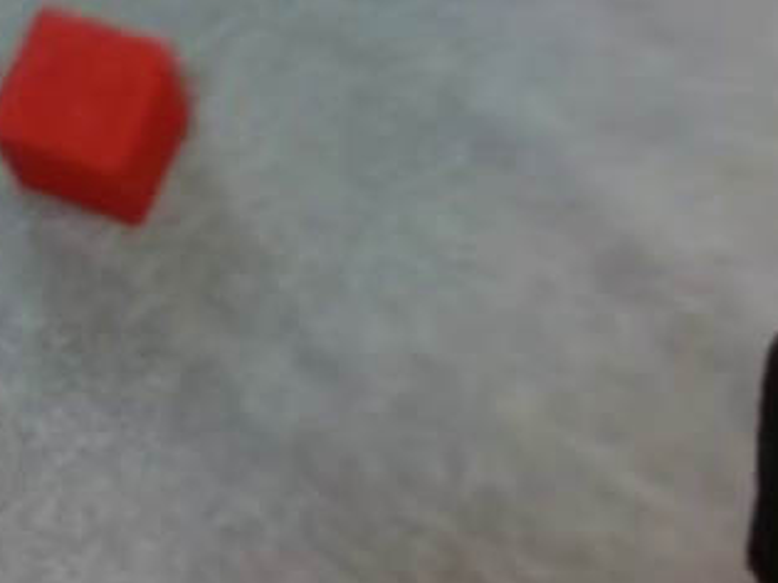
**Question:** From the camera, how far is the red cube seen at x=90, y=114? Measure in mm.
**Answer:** 384 mm

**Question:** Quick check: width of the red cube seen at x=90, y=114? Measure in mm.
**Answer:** 53 mm

